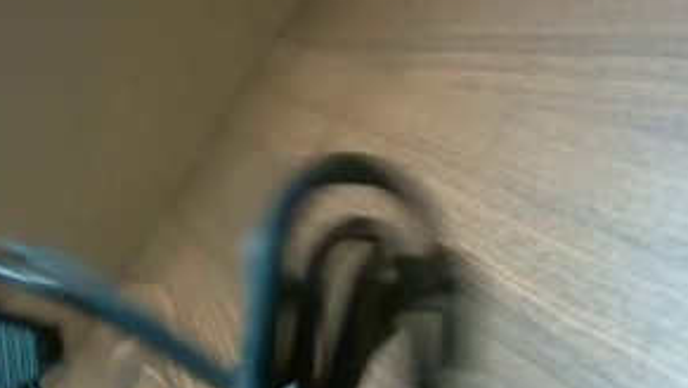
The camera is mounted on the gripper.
**Question:** How far is the surface at (670, 138) located from the surface at (62, 214)? Report lengths in metres.
**Answer:** around 0.641 meters

**Question:** Estimate the camera's range to the surface at (648, 308). Report lengths in metres.
**Answer:** around 0.319 meters

**Question:** Say the depth of the surface at (403, 204). Report lengths in metres.
**Answer:** around 0.497 meters

